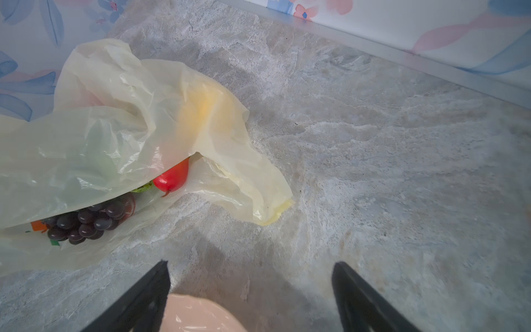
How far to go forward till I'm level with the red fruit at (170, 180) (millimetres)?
137
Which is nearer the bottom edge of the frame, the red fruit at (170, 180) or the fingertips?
the fingertips
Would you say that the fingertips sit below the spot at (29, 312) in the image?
no
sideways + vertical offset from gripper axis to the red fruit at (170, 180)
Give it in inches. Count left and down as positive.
[+4.2, +1.2]
